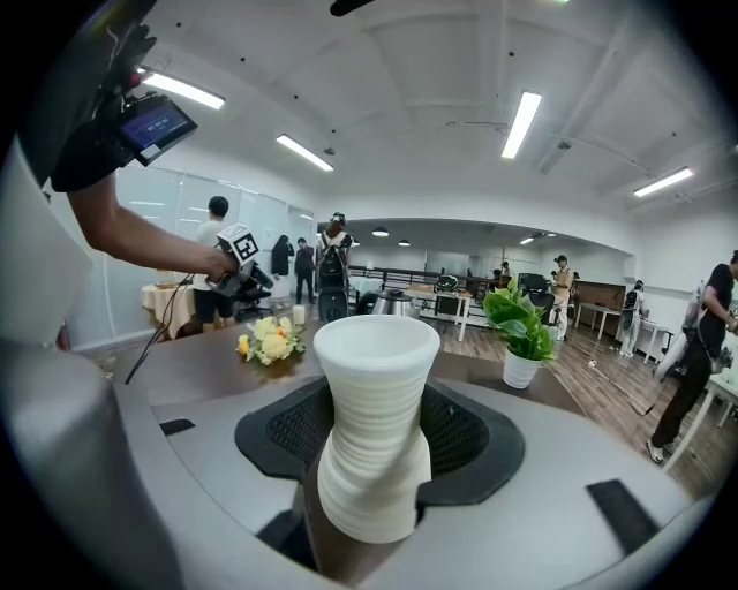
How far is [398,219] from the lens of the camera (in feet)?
11.820

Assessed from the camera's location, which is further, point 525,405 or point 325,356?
point 525,405

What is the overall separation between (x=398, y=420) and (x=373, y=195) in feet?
13.879

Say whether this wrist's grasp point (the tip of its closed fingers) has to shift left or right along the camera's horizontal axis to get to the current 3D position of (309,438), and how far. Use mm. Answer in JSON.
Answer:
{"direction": "left", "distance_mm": 25}

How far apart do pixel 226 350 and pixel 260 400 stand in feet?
0.880

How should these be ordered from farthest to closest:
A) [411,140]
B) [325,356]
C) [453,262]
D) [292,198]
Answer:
[453,262] > [292,198] > [411,140] > [325,356]

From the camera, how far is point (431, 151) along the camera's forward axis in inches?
109.94

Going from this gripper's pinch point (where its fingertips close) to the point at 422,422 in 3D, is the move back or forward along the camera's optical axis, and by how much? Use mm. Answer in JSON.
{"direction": "back", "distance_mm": 25}

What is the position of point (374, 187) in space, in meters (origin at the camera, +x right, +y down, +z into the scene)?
(-0.076, -2.426, 3.549)

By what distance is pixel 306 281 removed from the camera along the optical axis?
13.337 feet

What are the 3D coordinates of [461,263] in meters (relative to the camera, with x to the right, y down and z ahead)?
(2.158, -0.819, 4.184)

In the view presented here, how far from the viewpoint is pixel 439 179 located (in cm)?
299.7

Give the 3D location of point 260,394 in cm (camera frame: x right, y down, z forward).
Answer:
(-25.0, 21.2, 30.1)

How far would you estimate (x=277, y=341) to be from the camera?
16.81 inches

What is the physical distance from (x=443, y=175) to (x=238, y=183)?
3.890 m

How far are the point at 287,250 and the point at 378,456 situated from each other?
384.0cm

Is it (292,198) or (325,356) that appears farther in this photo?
(292,198)

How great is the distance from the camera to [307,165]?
3166 mm

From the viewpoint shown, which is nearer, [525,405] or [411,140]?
[525,405]

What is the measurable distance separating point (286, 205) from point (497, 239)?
5047 mm

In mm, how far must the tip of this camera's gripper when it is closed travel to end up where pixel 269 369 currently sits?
422

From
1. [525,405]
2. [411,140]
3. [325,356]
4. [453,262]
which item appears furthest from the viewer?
[453,262]

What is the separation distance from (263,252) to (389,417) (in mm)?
3911

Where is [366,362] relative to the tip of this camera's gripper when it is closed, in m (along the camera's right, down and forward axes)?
(0.003, -0.027, -0.042)

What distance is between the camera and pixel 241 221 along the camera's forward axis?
259.4 centimetres

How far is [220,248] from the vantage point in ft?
1.011

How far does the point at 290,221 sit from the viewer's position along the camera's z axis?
3.583 meters
